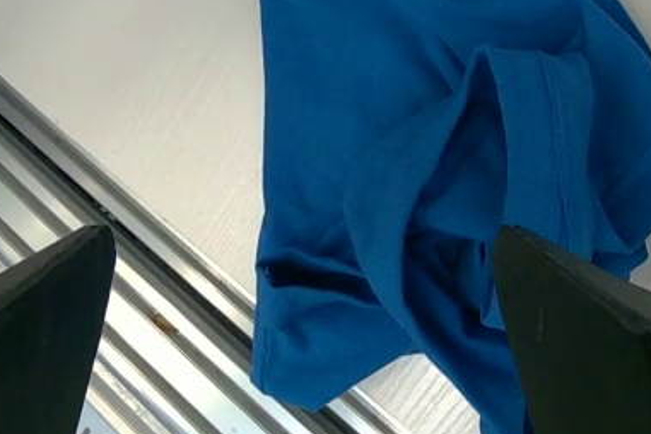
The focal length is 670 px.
(1) Is the teal garment at column 463, row 84 less than 110 millimeters from the gripper's fingertips? True or false?
Solution: False
